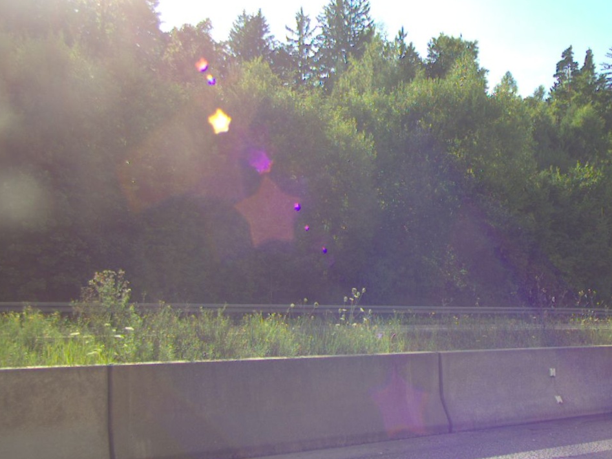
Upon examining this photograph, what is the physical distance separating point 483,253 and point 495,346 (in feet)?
104

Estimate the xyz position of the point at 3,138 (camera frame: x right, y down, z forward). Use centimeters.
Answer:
(-1102, -315, 2467)

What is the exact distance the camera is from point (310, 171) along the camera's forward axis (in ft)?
98.9

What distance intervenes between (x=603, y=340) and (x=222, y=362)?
5.67 meters

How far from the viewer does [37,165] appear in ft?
79.5

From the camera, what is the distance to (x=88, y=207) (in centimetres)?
2559

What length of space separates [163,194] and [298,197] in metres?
5.98

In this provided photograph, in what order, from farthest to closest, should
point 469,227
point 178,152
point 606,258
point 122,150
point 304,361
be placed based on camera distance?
point 606,258 → point 469,227 → point 178,152 → point 122,150 → point 304,361

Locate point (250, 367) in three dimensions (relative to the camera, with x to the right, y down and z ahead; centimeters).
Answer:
(-52, 125, 597)

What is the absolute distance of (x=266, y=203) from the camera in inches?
1123

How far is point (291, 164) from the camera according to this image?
97.2 ft

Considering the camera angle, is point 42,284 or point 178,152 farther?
point 178,152

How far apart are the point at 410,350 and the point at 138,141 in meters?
24.9

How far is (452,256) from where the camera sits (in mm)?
36842

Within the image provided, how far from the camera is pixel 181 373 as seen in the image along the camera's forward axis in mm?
5697

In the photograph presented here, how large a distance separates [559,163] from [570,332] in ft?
162

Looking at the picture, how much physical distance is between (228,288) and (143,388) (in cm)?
2374

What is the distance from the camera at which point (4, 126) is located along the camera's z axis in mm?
23622

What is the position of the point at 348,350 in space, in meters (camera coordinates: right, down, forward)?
(0.47, 1.25, 6.78)

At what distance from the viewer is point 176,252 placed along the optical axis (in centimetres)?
2788

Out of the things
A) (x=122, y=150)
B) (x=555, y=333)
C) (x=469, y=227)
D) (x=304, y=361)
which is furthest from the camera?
(x=469, y=227)

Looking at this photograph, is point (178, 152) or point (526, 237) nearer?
point (178, 152)

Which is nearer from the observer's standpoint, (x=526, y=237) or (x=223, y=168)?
(x=223, y=168)
